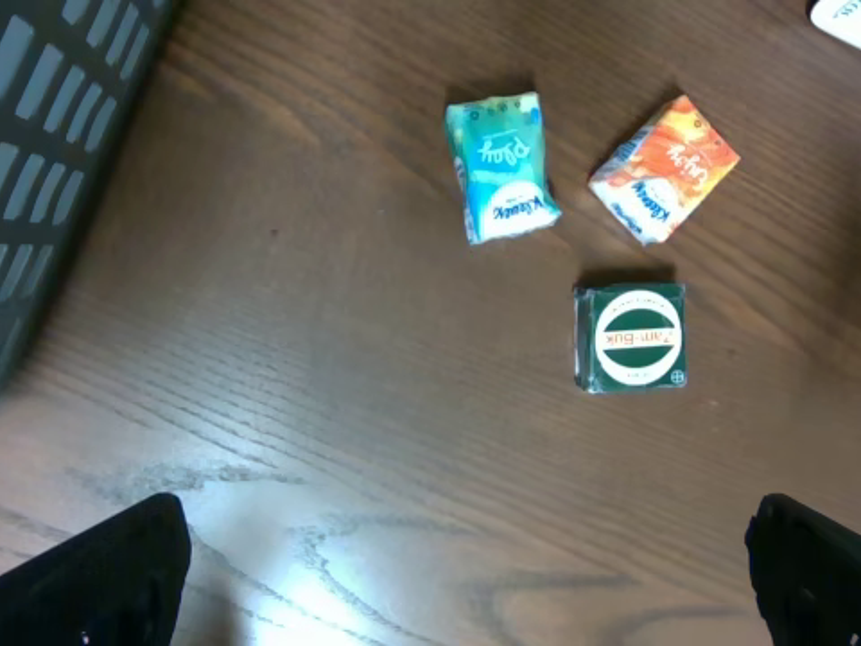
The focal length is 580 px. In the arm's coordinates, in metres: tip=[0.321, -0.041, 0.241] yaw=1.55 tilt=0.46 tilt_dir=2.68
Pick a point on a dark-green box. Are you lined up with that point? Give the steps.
Dark-green box: at (628, 314)
Going straight down, the gripper lands at: (372, 363)
Offset right in the image: about 0.146 m
Offset up in the image: about 0.030 m
Image right, in the arm's axes = (cos(yaw), sin(yaw)) = (cos(1.55), sin(1.55)) = (0.021, 1.000)
Image up, in the arm's axes = (-sin(yaw), cos(yaw)) = (-1.000, 0.021)
Move = offset right * image right + offset up * image up = 0.146 * (0.021, 1.000) + 0.030 * (-1.000, 0.021) = (-0.027, 0.147) m
New position = tip + move = (0.321, -0.041) + (-0.027, 0.147) = (0.294, 0.106) m
Length of the move = sqrt((-0.027)^2 + 0.147^2) = 0.149 m
Lined up (within 0.02 m)? 0.149 >= 0.02, so no
